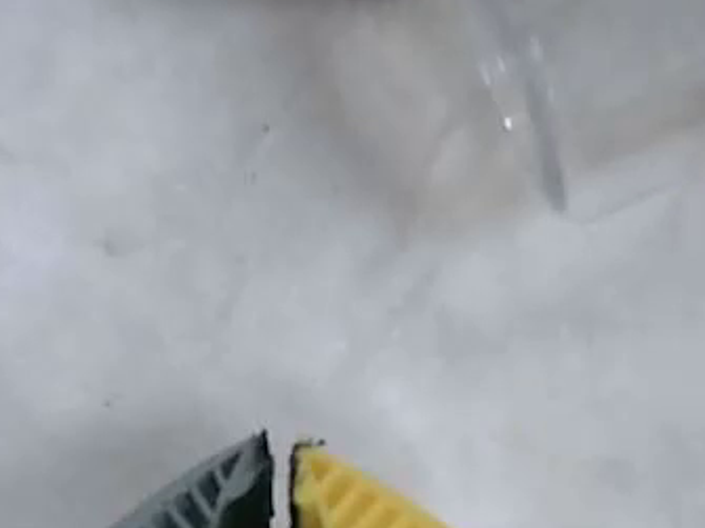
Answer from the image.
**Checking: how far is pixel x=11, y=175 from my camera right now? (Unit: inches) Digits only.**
6.0

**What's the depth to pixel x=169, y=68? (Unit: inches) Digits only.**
6.0

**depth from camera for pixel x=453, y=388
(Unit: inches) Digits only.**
5.6

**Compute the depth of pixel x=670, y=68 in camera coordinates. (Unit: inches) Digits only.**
5.6

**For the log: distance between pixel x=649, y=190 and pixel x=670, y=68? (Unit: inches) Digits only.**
0.7

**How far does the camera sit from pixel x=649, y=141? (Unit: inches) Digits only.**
5.6

